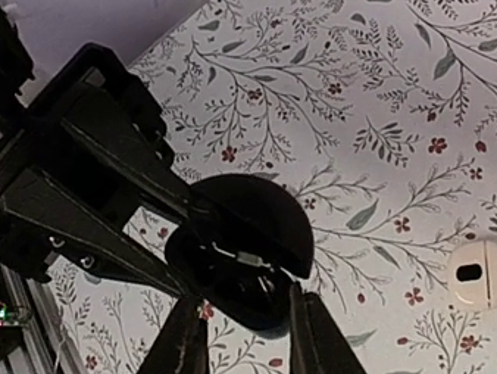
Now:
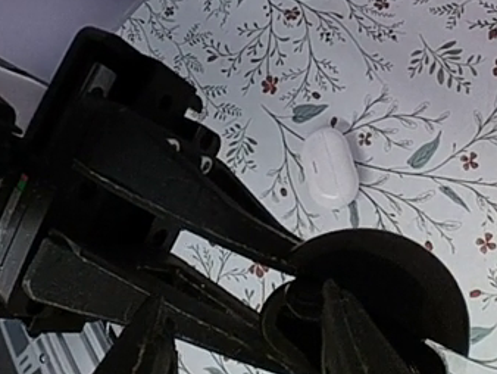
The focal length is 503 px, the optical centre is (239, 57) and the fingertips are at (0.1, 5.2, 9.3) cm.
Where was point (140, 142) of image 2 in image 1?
[114, 115]
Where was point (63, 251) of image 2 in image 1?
[39, 177]
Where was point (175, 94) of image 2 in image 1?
[146, 107]
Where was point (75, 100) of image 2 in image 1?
[71, 89]
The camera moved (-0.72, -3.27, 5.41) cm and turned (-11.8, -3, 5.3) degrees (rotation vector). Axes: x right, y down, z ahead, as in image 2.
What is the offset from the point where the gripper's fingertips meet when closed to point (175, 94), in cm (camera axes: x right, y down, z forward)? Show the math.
Same point in image 1: (146, 107)
Lens distortion: small
With the camera's turn undone = (146, 107) rotated by (11.8, 3, -5.3) degrees = (173, 10)
Parallax in y = 10 - 94 = -84 px
Pixels from centre = 10 - 57 = -47 px
Depth = (focal length * move down - pixels from centre * move ahead) / parallax = (503 * (-3.27) - (-47) * 5.41) / (-84) = (-1644.81 - (-254.27)) / (-84) = -1390.54 / (-84) = 16.6 cm
Right of the camera = (x - centre x) * depth / focal length = (175 - 239) * 16.6 / 503 = -2.1 cm
Down from the camera = (y - centre y) * depth / focal length = (94 - 57) * 16.6 / 503 = 1.2 cm
Offset = (right, down, depth) - fingertips = (-2.1, 1.2, 16.6) - (0.1, 5.2, 9.3) = (-2.2, -4.0, 7.3) cm
If I closed now, would that point be between the fingertips? no
